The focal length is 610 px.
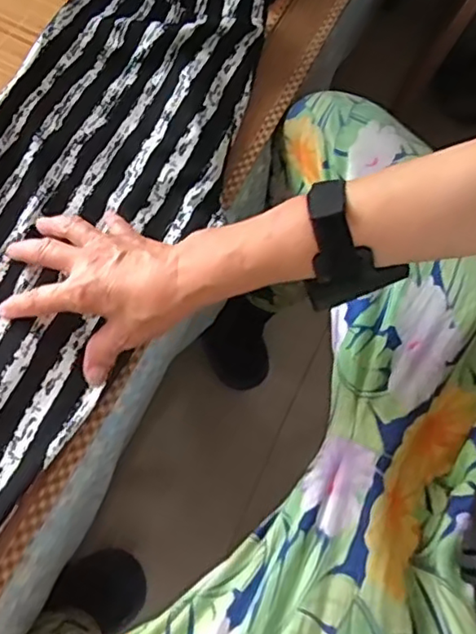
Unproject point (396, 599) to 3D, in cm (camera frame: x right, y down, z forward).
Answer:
(9.2, 16.6, 43.9)

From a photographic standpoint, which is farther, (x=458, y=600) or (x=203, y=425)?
(x=203, y=425)

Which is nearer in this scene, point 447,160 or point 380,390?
point 447,160

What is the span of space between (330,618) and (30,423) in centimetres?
23.3

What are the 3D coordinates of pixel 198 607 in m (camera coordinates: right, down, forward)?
(-0.030, 0.181, 0.439)

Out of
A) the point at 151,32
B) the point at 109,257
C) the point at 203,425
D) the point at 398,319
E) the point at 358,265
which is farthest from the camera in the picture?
the point at 203,425

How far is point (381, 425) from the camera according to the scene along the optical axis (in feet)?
1.56

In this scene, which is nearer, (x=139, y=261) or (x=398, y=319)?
(x=139, y=261)

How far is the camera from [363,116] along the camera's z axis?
583 mm

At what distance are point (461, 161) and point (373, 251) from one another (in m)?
0.07

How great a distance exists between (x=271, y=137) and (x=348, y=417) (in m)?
0.29

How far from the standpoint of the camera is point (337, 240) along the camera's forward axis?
38.7 centimetres

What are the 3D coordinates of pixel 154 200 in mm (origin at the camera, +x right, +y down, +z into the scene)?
(-76, -107, 543)

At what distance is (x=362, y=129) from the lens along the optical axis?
22.57 inches

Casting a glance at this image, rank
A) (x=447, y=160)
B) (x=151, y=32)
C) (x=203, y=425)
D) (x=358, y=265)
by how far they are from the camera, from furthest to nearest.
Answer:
(x=203, y=425) > (x=151, y=32) > (x=358, y=265) > (x=447, y=160)

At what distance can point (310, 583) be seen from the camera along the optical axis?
431mm

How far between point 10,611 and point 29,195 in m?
0.32

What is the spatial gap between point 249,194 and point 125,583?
0.54 m

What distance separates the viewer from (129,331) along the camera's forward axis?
44.1 cm

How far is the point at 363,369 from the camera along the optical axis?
49.3 cm

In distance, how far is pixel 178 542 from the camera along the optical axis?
146.4 centimetres

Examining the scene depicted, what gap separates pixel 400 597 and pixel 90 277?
28.2 cm

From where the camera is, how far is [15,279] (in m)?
0.50
